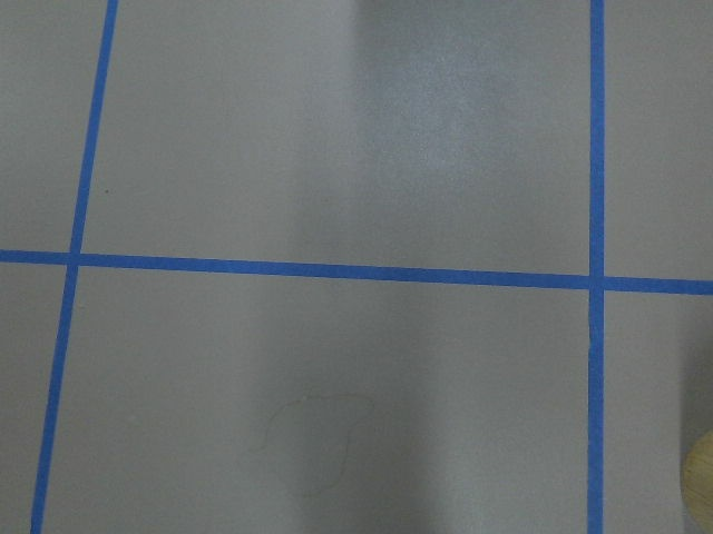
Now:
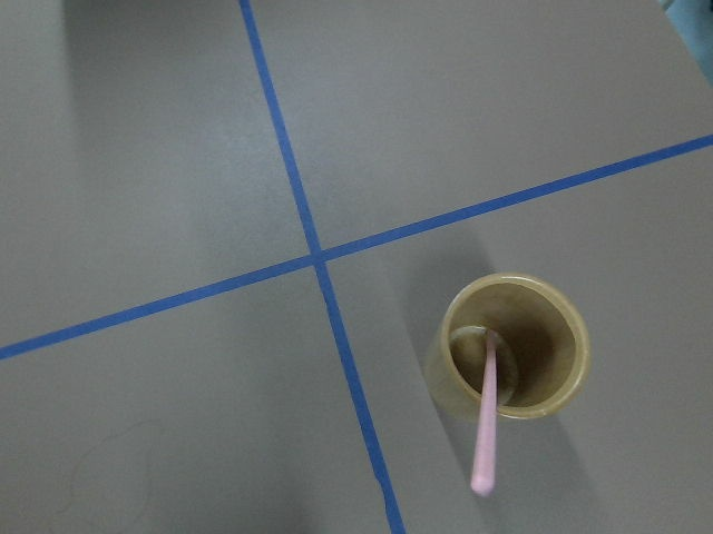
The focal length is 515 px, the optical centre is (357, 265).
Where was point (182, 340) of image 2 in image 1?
[414, 323]
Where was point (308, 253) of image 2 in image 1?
[586, 273]
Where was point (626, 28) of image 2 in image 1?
out of view
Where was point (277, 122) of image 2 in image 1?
[597, 93]
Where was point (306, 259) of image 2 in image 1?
[582, 280]
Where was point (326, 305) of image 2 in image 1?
[590, 343]
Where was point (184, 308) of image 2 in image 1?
[425, 287]
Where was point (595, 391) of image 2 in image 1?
out of view
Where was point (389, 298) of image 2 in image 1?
[669, 363]
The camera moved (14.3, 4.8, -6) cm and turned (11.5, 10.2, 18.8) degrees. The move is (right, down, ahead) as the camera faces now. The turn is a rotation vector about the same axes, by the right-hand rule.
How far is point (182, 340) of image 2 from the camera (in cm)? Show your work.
Match in image 1: (414, 323)
Lens distortion: small
With the camera's turn undone = (414, 323) rotated by (-11.5, -10.2, -18.8) degrees = (357, 422)
Disparity in x = 357 - 182 = 175 px
Pixels from centre = 357 - 357 = 0 px
Depth = (focal length · move right - pixels from centre · move ahead) / disparity = (515 · 14.3 - 0 · (-6)) / 175 = (7364.5 - 0) / 175 = 7364.5 / 175 = 42.1 cm
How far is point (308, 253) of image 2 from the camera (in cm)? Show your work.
Match in image 1: (586, 273)
Lens distortion: small
With the camera's turn undone = (586, 273) rotated by (-11.5, -10.2, -18.8) degrees = (493, 316)
Disparity in x = 493 - 308 = 185 px
Pixels from centre = 493 - 357 = 136 px
Depth = (focal length · move right - pixels from centre · move ahead) / disparity = (515 · 14.3 - 136 · (-6)) / 185 = (7364.5 - (-816)) / 185 = 8180.5 / 185 = 44.2 cm
